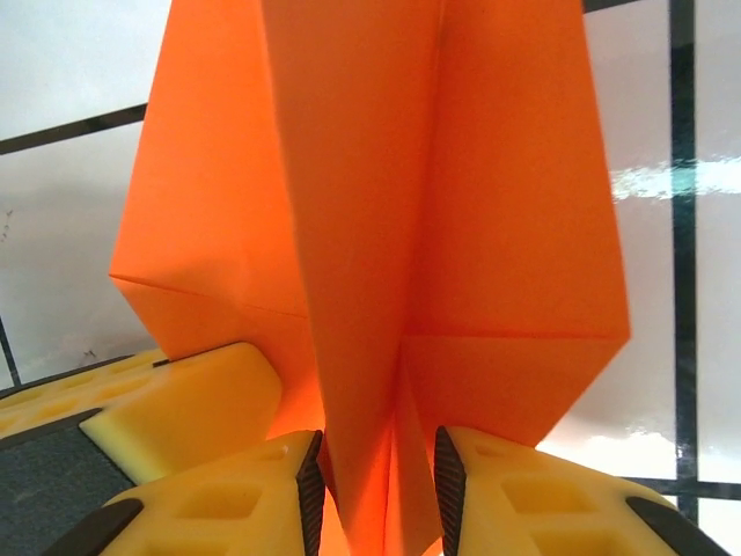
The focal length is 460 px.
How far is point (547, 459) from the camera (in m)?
0.073
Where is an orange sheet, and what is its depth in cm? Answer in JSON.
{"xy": [420, 312], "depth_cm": 9.3}
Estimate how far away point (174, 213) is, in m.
0.099
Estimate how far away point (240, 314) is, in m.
0.106
